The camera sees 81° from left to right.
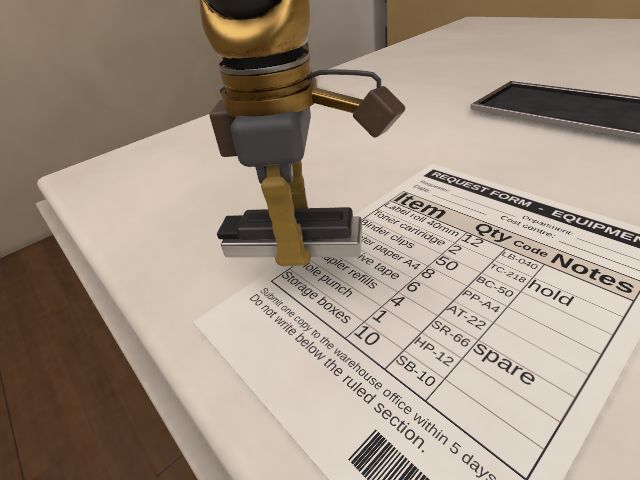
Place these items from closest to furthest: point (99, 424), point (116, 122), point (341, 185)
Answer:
point (341, 185) → point (99, 424) → point (116, 122)

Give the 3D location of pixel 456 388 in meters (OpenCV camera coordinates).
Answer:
(0.103, 0.112, 0.285)

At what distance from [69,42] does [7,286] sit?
1139 millimetres

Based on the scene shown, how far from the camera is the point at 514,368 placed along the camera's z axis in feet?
0.959

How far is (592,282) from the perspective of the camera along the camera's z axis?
1.144 ft

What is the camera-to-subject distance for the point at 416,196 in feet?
1.633

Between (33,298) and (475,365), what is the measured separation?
6.118ft

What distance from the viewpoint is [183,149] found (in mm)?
731

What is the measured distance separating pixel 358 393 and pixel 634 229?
0.344 meters

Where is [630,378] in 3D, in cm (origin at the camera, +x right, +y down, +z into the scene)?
(22.8, 10.2, 27.7)

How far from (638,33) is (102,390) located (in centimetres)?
182.1

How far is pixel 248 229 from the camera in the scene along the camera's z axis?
34.0 centimetres

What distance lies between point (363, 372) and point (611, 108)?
63.5 centimetres

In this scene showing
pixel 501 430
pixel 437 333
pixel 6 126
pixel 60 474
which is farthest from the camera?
pixel 6 126

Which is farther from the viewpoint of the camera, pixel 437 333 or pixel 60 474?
pixel 60 474

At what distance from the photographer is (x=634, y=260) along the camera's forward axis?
1.192 ft

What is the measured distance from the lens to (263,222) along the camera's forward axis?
0.344 metres

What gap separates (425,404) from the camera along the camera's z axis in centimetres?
27.9

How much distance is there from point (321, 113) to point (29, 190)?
1.767m

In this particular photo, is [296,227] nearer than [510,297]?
Yes

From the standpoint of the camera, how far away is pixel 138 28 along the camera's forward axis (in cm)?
188.6

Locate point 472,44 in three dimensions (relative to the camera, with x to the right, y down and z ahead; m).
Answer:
(0.438, -0.561, 1.083)

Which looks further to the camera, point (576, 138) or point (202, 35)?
point (202, 35)
